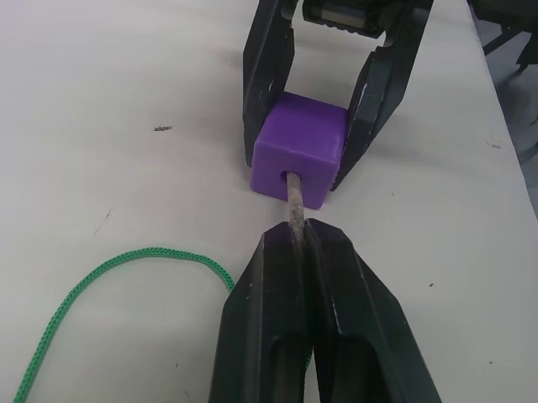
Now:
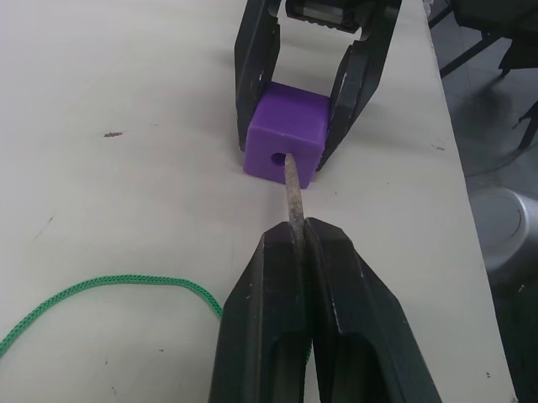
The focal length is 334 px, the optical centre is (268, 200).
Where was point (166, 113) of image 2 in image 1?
[173, 123]
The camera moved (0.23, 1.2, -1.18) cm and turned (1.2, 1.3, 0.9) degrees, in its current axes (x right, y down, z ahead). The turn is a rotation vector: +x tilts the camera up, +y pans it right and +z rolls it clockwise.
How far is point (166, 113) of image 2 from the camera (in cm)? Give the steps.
In image 1: (173, 123)
Lens distortion: small
With the camera's turn undone = (173, 123) rotated by (-1.2, -1.3, -0.9) degrees = (164, 131)
Shift in y = 131 − 113 = 18 px
Pixels from centre = 131 − 200 = -69 px
Depth = (focal length × move down − pixels from centre × move ahead) ÷ shift = (334 × 1.2 − (-69) × (-1.18)) ÷ 18 = (400.8 − 81.42) ÷ 18 = 319.38 ÷ 18 = 17.7 cm
